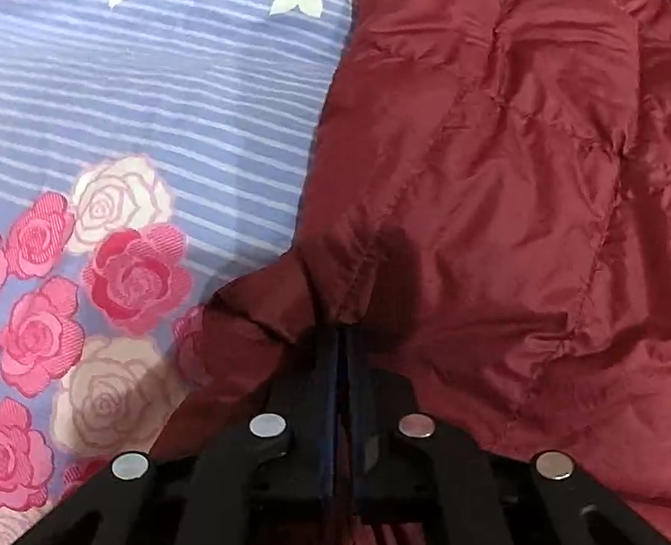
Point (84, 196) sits 0.129 meters from the camera.
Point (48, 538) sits 0.050 meters from the camera.
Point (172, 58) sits 0.156 meters from the camera.
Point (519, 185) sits 0.124 meters from the camera.
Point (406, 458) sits 0.075 meters from the camera.
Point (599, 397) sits 0.113 meters from the camera.
